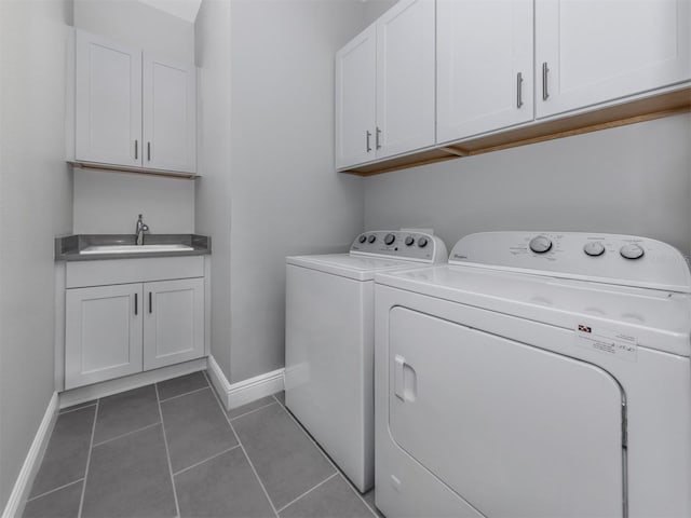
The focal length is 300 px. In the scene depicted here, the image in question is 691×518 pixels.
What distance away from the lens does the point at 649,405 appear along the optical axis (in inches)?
20.8

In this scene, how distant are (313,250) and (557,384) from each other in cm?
157

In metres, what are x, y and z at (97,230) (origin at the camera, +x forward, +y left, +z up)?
(2.25, 1.87, 0.22)

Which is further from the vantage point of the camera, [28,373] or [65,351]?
[65,351]

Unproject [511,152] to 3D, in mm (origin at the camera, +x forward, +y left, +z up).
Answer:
(1423, -793, 509)

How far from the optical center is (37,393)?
133cm

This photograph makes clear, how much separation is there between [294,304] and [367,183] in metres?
1.12

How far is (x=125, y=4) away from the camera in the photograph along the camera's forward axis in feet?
7.46

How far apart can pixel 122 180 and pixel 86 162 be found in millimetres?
336

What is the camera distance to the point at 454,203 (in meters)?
1.68

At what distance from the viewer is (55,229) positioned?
1648mm

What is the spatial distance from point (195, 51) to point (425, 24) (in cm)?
207

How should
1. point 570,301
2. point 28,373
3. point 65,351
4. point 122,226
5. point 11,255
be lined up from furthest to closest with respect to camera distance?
point 122,226 → point 65,351 → point 28,373 → point 11,255 → point 570,301

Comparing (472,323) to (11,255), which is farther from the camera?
(11,255)

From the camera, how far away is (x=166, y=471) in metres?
1.27

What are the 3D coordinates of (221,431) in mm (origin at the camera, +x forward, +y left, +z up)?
(1524, 634, -883)

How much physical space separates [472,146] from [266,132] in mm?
1164

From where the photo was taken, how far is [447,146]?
1.43m

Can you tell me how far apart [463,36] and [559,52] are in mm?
417

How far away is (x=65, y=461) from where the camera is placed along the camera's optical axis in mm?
1307

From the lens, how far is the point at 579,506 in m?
0.61

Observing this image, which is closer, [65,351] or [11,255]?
[11,255]

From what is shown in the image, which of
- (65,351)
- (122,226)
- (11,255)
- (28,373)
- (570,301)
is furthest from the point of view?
(122,226)
